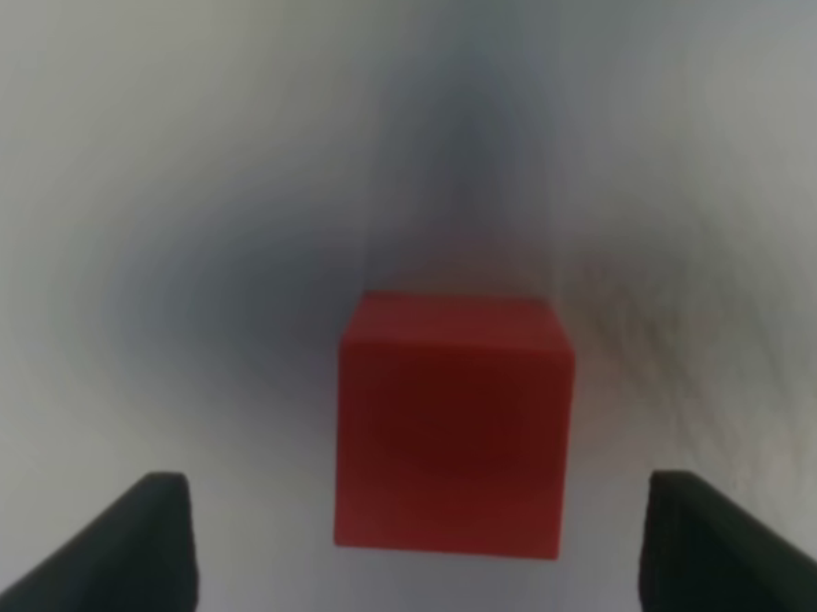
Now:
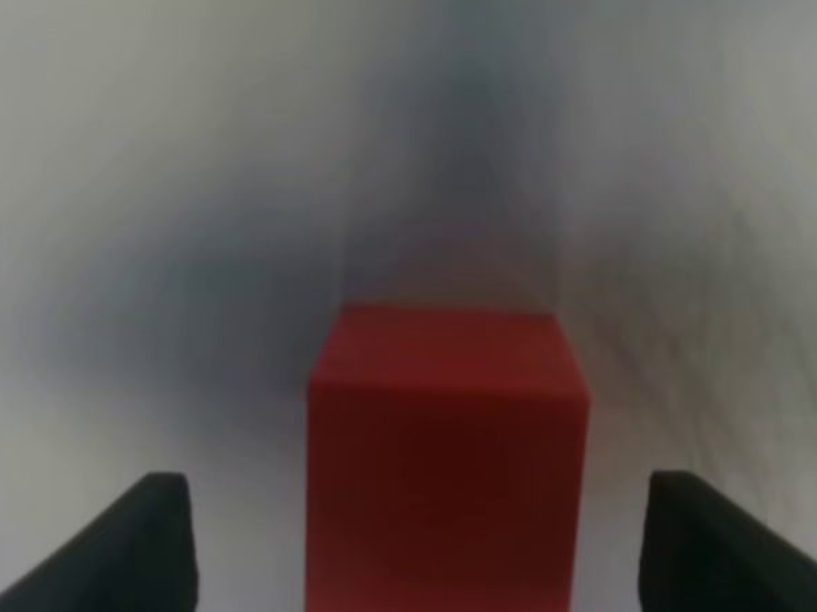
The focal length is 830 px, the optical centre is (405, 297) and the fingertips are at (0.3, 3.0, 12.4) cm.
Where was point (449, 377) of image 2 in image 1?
[457, 340]
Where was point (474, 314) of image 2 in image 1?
[478, 302]
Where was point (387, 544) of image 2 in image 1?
[405, 481]
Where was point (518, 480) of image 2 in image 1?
[515, 427]
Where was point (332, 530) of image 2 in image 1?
[358, 469]
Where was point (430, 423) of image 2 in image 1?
[442, 377]
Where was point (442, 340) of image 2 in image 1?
[451, 318]
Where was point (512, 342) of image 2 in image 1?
[512, 320]
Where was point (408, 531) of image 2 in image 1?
[423, 471]
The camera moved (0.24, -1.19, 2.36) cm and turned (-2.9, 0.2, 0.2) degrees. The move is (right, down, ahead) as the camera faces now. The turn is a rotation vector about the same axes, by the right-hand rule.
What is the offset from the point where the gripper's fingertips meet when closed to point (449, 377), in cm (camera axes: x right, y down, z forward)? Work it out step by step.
Match in image 1: (457, 340)
Lens distortion: small
Corrected for the turn = (457, 340) rotated by (2.9, -0.2, -0.2) degrees = (454, 298)
Shift in y = 298 - 377 = -79 px
Pixels from centre = 298 - 297 = 1 px
Depth = (focal length × move down - pixels from centre × move ahead) / shift = (830 × (-1.19) - 1 × 2.36) / (-79) = (-987.7 - 2.36) / (-79) = -990.06 / (-79) = 12.5 cm
Right of the camera = (x - centre x) × depth / focal length = (449 - 405) × 12.5 / 830 = 0.7 cm
Down from the camera = (y - centre y) × depth / focal length = (377 - 297) × 12.5 / 830 = 1.2 cm
Offset = (right, down, depth) - fingertips = (0.7, 1.2, 12.5) - (0.3, 3.0, 12.4) = (0.4, -1.8, 0.1) cm
Between the fingers? maybe
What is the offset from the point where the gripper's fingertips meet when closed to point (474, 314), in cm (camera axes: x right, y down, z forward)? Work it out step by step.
Match in image 1: (478, 302)
Lens distortion: small
Corrected for the turn = (478, 302) rotated by (2.9, -0.2, -0.2) degrees = (475, 260)
Shift in y = 260 - 314 = -54 px
Pixels from centre = 260 - 297 = -37 px
Depth = (focal length × move down - pixels from centre × move ahead) / shift = (830 × (-1.19) - (-37) × 2.36) / (-54) = (-987.7 - (-87.32)) / (-54) = -900.38 / (-54) = 16.7 cm
Right of the camera = (x - centre x) × depth / focal length = (474 - 405) × 16.7 / 830 = 1.4 cm
Down from the camera = (y - centre y) × depth / focal length = (314 - 297) × 16.7 / 830 = 0.3 cm
Offset = (right, down, depth) - fingertips = (1.4, 0.3, 16.7) - (0.3, 3.0, 12.4) = (1.1, -2.7, 4.3) cm
Between the fingers? no
